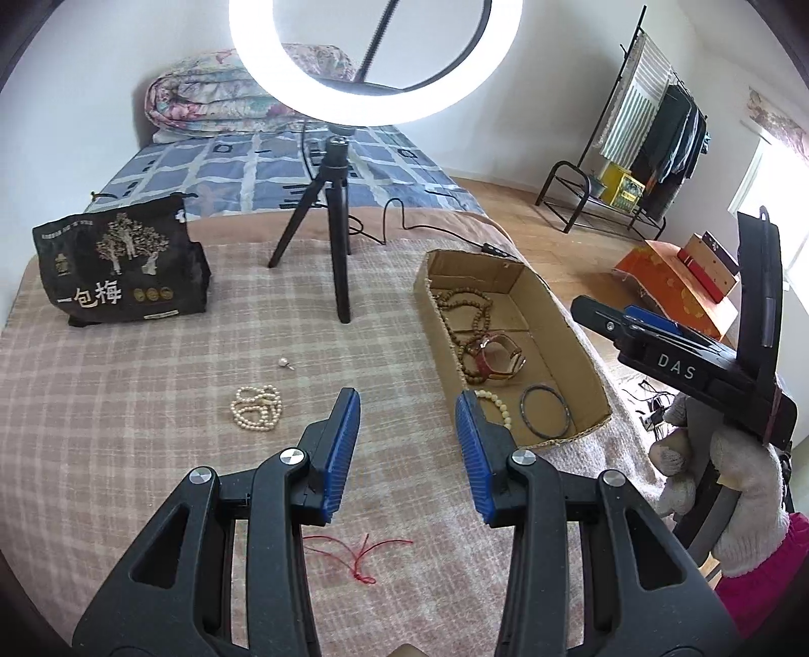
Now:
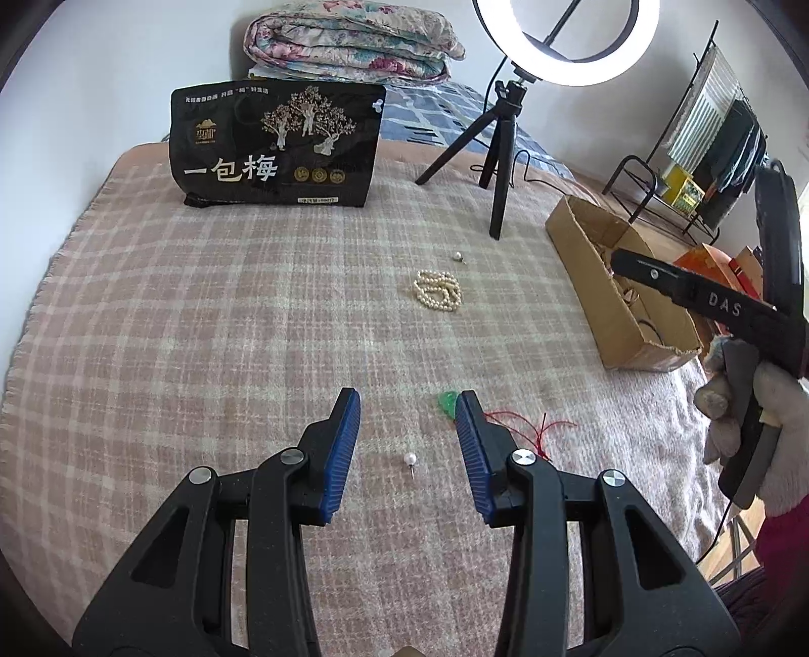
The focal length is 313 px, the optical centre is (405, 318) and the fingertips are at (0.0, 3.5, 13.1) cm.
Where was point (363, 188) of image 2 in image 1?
[197, 296]
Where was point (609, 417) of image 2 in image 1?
[466, 524]
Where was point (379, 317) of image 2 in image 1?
[202, 444]
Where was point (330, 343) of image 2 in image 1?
[163, 471]
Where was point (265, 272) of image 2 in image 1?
[117, 402]
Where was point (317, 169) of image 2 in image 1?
[149, 289]
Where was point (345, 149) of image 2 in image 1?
[166, 266]
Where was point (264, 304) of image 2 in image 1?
[117, 435]
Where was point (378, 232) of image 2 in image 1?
[210, 345]
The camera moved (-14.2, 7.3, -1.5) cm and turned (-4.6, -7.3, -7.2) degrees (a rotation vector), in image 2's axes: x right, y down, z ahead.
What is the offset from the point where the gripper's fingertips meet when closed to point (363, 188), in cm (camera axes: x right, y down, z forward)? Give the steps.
Match in image 1: (197, 296)
Lens distortion: too large to triangulate
Estimated depth ≈ 32.6 cm
Right of the camera ≈ -4.7 cm
Down from the camera ≈ -14.5 cm
From the fingertips = (right, down, depth) - fingertips = (-4.7, -14.5, 32.6) - (0.0, 3.5, 13.1) = (-4.7, -18.0, 19.5) cm
Between the fingers? no
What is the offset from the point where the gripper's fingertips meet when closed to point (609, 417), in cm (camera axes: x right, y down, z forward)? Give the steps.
Match in image 1: (466, 524)
Lens distortion: too large to triangulate
Estimated depth ≈ 25.3 cm
Right of the camera ≈ 20.4 cm
Down from the camera ≈ 10.0 cm
From the fingertips = (right, down, depth) - fingertips = (20.4, 10.0, 25.3) - (0.0, 3.5, 13.1) = (20.4, 6.5, 12.2) cm
Between the fingers? no
